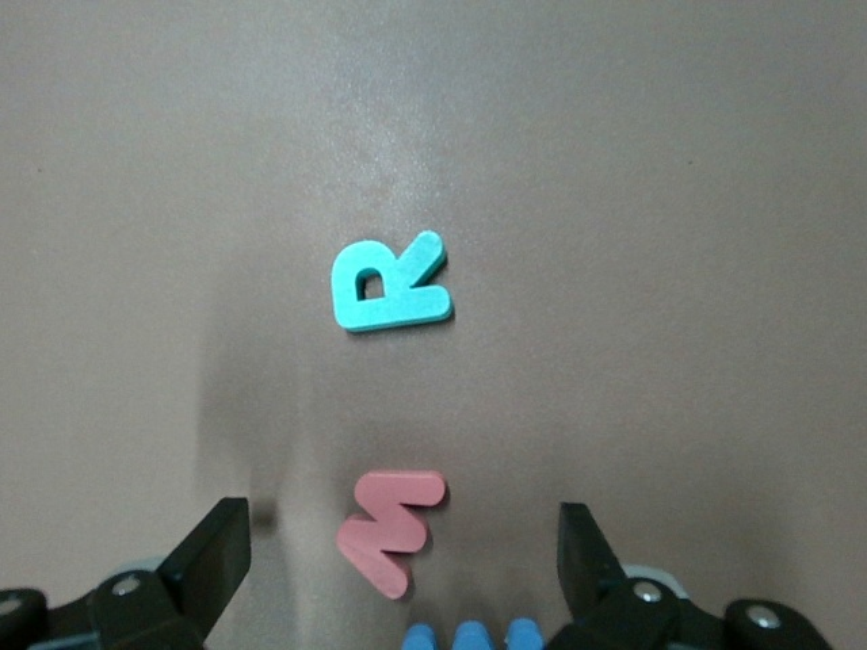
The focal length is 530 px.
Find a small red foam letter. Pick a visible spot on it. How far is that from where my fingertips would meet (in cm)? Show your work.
Where the fingertips would meet: at (404, 529), depth: about 16.4 cm
Small red foam letter: at (369, 542), depth: about 14.7 cm
Forward = object depth - fingertip depth = 14.7 - 16.4 = -1.7 cm
Right of the fingertips: about -0.9 cm
Down from the fingertips: about -0.3 cm
Total distance = sqrt(forward^2 + right^2 + down^2) = sqrt((-1.7)^2 + (-0.9)^2 + (-0.3)^2) = 1.9 cm
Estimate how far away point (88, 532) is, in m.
0.160
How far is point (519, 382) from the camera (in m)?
0.154
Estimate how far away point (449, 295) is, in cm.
15.2
